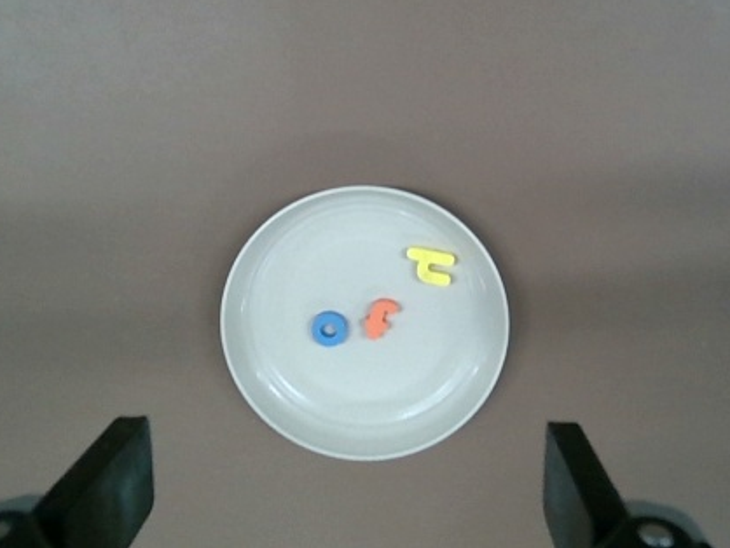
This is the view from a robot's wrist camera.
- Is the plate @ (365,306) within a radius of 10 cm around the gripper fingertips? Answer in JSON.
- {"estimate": false}
